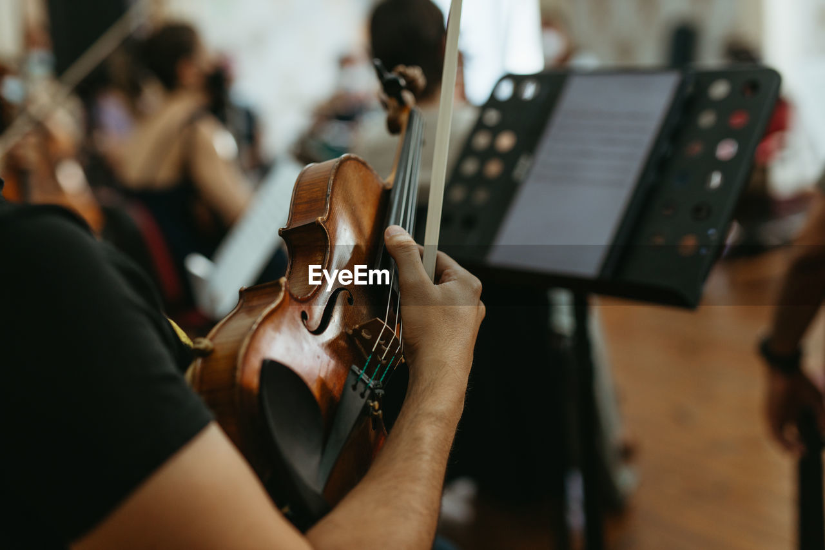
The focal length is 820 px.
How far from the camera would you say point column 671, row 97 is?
That's 121.1 cm.
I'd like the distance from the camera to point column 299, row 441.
The camera is 73.0 cm from point column 299, row 441.
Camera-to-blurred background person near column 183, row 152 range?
I'd say 224.0 cm.
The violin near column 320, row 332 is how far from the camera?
It's roughly 79.6 cm from the lens.
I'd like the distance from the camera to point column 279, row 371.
It's about 73.1 cm away.
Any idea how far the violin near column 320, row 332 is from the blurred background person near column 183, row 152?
~158.9 cm
